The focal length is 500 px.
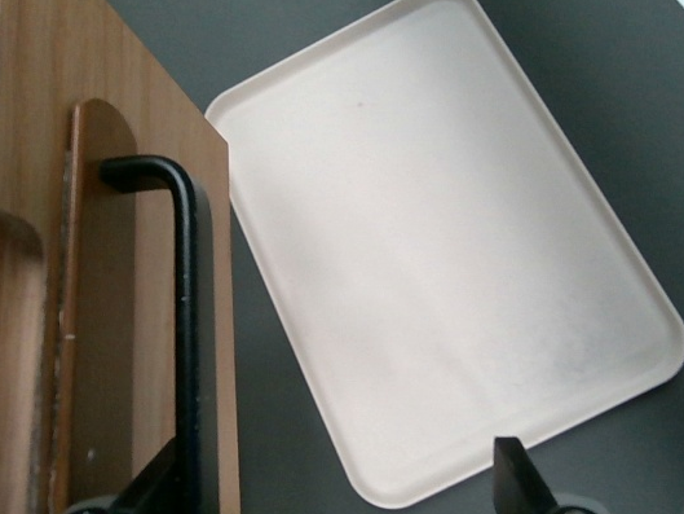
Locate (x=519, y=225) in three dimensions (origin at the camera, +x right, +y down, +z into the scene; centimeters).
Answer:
(14.2, -2.5, 39.3)

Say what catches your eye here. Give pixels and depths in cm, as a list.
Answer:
- handle bar (186,351): 13.3 cm

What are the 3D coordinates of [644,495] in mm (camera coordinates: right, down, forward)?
(216, 170, 335)

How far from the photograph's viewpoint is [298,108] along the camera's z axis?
45.6 cm

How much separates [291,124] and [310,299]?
159 mm

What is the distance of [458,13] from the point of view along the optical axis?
0.445 m

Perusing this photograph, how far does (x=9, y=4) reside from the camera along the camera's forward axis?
141 mm

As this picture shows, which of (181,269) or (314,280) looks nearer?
(181,269)

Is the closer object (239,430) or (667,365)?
(667,365)

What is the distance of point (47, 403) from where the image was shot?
0.130 meters

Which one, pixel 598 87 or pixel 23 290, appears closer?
pixel 23 290

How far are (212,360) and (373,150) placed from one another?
0.324 metres

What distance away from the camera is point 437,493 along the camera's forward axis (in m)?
0.363

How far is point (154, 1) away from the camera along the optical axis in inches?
20.40

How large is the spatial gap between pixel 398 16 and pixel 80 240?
39.7cm

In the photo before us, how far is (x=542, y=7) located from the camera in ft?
1.415

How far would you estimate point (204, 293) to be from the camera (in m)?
0.142

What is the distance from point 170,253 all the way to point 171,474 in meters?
0.093
